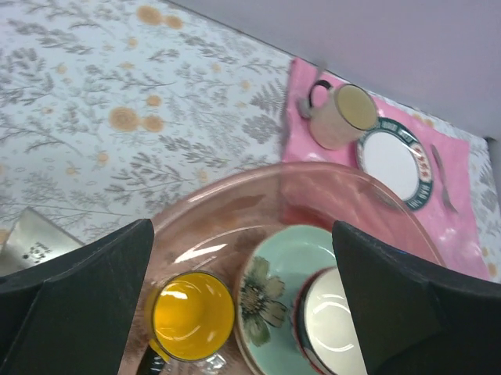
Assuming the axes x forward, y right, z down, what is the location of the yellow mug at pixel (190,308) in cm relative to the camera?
38.0, -6.7, 14.7
